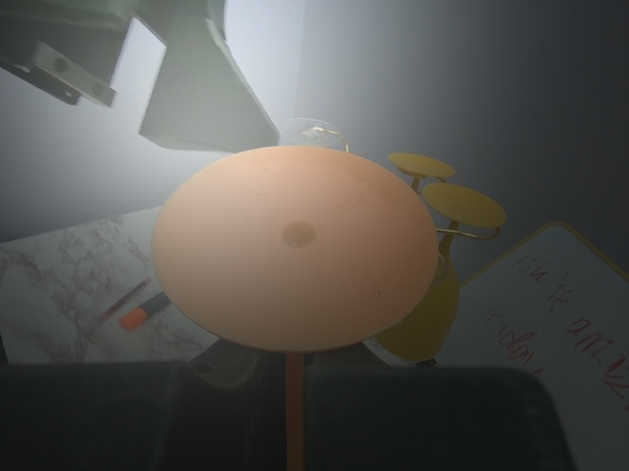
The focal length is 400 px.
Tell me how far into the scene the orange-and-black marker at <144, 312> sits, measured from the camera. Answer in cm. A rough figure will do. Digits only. 61
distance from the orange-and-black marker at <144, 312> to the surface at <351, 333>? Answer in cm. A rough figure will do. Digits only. 60
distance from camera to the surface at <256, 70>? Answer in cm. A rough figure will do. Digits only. 91
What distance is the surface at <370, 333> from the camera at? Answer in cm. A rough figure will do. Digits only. 8
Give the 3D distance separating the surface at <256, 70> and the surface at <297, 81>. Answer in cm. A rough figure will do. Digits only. 13
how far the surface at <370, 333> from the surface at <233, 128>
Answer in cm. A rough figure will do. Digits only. 13
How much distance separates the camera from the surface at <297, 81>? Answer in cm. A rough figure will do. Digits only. 100
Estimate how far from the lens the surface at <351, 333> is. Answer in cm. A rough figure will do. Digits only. 8
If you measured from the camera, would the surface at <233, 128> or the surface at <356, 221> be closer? surface at <356, 221>
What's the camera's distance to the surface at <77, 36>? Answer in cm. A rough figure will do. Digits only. 18
